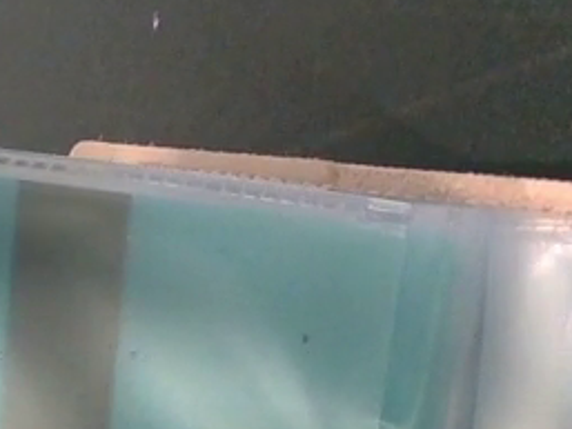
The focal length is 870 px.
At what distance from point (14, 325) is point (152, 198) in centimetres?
2.3

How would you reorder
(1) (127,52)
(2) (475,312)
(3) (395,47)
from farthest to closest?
(1) (127,52) > (3) (395,47) > (2) (475,312)

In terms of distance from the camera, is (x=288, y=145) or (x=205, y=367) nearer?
(x=205, y=367)

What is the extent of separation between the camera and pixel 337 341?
0.298ft

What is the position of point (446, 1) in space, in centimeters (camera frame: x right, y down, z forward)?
(1.9, -2.4, 10.2)

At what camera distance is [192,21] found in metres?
0.137

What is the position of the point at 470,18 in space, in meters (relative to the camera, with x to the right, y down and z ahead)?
(0.021, -0.022, 0.099)

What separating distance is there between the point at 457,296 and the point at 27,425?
5.5 centimetres

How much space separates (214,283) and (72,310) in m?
0.019

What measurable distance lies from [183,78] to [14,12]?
5.8cm

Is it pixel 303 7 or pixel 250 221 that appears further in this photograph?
pixel 303 7

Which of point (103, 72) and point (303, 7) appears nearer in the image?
point (303, 7)

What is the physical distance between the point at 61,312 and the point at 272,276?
0.089ft

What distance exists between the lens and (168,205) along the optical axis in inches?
3.91

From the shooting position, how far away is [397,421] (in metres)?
0.087

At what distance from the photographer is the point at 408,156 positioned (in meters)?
0.104

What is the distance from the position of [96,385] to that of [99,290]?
11 millimetres

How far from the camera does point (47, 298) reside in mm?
104

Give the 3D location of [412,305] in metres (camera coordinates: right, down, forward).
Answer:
(0.013, 0.009, 0.088)

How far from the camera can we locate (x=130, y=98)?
147 mm

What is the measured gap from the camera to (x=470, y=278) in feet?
0.280

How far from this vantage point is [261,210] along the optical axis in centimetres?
9.5

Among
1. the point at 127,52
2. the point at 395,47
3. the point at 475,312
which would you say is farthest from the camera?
the point at 127,52
